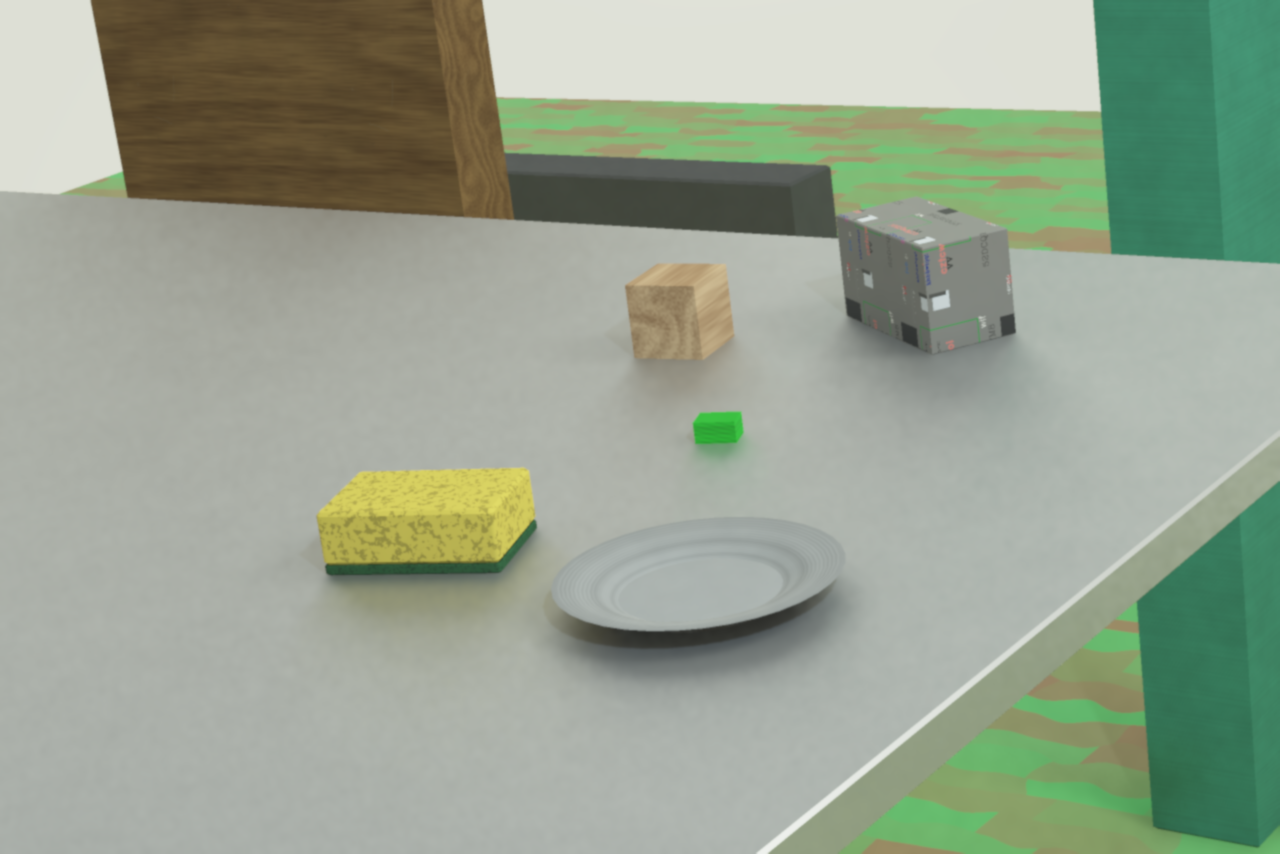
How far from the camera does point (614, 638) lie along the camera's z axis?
1.411 m

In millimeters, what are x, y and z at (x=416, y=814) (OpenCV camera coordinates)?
(-102, 176, 1245)

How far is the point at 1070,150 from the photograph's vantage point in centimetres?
622.9

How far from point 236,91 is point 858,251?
126.2 centimetres

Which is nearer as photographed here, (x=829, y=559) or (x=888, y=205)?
(x=829, y=559)

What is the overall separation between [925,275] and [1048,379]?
0.116 m

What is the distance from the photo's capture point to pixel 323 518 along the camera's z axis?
153.7 centimetres

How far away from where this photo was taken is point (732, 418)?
5.515 ft

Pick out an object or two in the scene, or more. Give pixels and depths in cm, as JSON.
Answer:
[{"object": "box", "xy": [926, 274], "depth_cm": 178.0}, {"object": "cube", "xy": [679, 311], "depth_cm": 184.6}]

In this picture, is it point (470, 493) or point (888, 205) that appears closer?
point (470, 493)

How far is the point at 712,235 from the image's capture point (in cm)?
216.2

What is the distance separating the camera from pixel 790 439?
167.3cm

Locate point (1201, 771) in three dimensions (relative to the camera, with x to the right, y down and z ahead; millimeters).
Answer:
(627, 385, 3061)

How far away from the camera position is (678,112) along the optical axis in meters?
7.153

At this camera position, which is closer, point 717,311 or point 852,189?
point 717,311

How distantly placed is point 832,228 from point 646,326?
2147 mm

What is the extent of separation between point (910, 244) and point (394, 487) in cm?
41.8

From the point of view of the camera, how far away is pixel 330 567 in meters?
1.547
